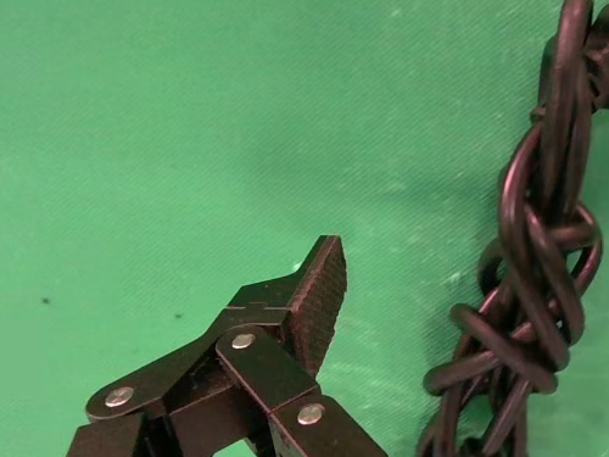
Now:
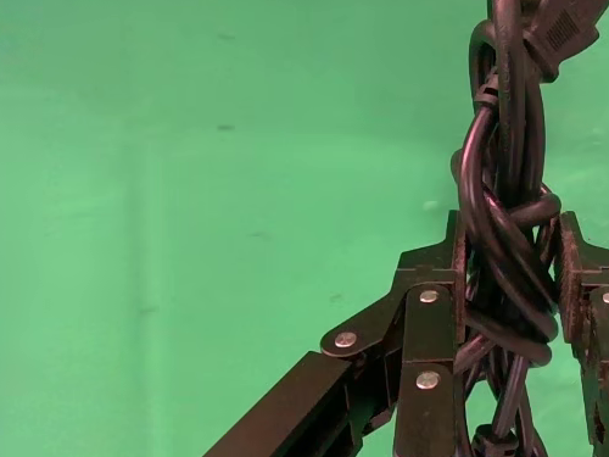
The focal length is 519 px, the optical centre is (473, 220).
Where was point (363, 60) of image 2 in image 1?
[244, 127]
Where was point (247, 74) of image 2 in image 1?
[92, 143]
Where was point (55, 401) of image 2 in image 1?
out of view
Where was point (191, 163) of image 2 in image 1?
[27, 249]
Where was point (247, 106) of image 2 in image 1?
[96, 181]
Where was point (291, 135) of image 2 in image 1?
[157, 216]
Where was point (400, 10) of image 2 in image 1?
[288, 67]
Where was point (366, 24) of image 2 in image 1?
[245, 84]
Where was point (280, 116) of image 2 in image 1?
[140, 193]
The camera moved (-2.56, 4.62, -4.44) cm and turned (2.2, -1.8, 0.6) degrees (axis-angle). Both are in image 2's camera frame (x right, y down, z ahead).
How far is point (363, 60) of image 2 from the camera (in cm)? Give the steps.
Same point in image 1: (244, 127)
Lens distortion: small
Corrected for the turn = (244, 127) rotated by (-2.2, 1.8, -0.6) degrees = (264, 151)
Shift in x = 264 - 363 = -99 px
Pixels from centre = 264 - 473 = -209 px
Depth = (focal length * move right - pixels from centre * move ahead) / shift = (519 * (-2.56) - (-209) * (-4.44)) / (-99) = (-1328.64 - 927.96) / (-99) = -2256.6 / (-99) = 22.8 cm
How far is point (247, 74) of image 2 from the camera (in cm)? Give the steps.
Same point in image 1: (92, 143)
Lens distortion: too large to triangulate
Depth by eye: about 23.1 cm
